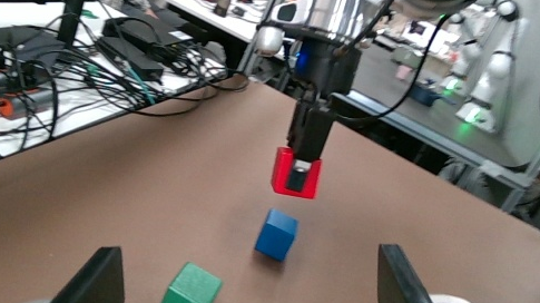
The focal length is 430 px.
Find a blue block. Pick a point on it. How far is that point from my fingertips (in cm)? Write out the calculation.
Where the fingertips would meet: pixel (251, 253), depth: about 16.4 cm
Blue block: pixel (277, 234), depth: about 62.6 cm
Ahead = object depth - fingertip depth = 62.6 - 16.4 = 46.2 cm
Right of the fingertips: about 0.9 cm
Down from the fingertips: about 14.7 cm
Distance = sqrt(ahead^2 + right^2 + down^2) = sqrt(46.2^2 + 0.9^2 + 14.7^2) = 48.5 cm
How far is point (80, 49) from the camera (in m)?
1.043
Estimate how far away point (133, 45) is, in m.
1.155
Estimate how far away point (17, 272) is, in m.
0.450
